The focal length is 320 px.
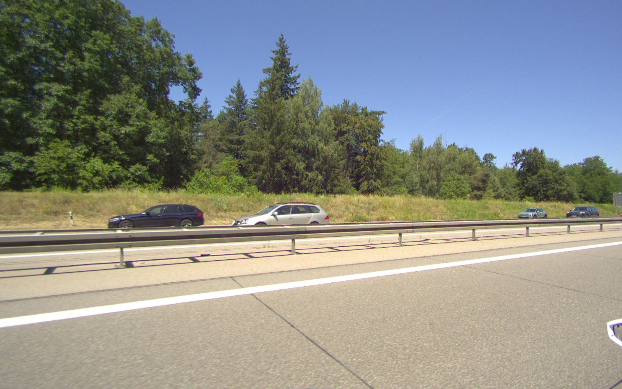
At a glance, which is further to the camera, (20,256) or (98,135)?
(98,135)

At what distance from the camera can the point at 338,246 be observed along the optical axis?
9.64 metres

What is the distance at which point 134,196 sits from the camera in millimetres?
25920

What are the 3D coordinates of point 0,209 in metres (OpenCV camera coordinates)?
(-20.43, 0.81, 20.81)

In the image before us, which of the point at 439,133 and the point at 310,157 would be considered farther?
the point at 439,133

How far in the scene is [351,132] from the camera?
62.0 metres

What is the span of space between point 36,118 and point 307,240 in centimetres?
3201

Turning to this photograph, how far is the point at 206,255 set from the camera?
25.0 ft

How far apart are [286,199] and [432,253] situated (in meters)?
24.3

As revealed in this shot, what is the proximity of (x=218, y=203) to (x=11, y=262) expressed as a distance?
21.6 metres

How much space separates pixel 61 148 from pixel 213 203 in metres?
14.6

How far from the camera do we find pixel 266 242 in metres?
10.1

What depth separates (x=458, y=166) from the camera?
6599 centimetres

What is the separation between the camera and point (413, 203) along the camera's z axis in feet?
132

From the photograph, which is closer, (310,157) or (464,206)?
(464,206)

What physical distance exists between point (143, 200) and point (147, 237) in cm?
2157

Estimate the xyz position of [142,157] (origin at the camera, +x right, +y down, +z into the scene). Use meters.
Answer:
(-20.37, -4.55, 37.98)

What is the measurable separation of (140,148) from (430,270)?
35.3m

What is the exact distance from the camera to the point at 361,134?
200 feet

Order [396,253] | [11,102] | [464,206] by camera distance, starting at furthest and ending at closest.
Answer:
[464,206] > [11,102] > [396,253]

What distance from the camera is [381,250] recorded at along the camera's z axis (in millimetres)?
8803

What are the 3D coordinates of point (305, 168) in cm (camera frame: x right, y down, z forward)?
(-120, -436, 5096)

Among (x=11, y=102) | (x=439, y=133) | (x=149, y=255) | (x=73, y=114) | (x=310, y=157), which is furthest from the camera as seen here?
(x=439, y=133)
